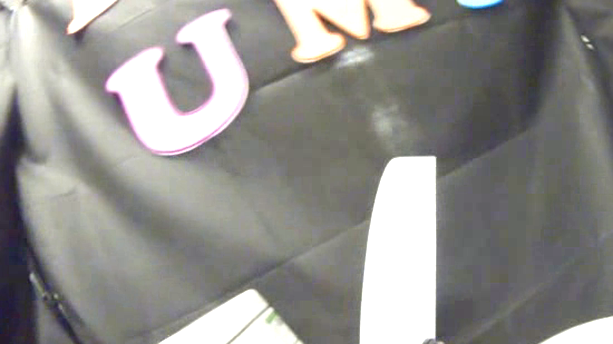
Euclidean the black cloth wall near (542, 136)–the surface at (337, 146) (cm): 50.7
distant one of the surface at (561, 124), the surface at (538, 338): surface at (561, 124)
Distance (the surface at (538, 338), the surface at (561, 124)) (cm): 64.0
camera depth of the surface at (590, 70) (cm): 79.0
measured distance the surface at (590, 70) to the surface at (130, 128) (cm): 119.8
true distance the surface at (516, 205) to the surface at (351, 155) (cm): 39.3
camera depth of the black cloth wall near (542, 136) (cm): 75.3
